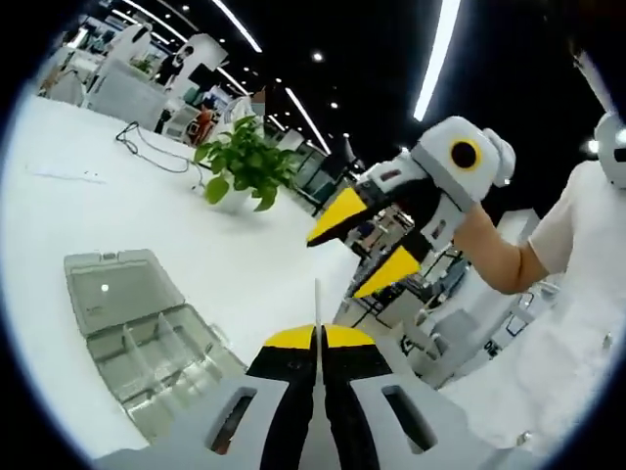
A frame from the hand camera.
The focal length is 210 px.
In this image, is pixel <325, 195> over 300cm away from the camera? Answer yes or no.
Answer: no
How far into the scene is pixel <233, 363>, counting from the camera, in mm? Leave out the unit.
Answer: 197
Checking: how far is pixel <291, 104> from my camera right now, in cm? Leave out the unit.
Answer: 448.5
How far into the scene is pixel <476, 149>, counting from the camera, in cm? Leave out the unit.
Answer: 11.2
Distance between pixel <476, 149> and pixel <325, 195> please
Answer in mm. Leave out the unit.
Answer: 2010
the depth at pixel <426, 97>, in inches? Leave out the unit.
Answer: 69.1
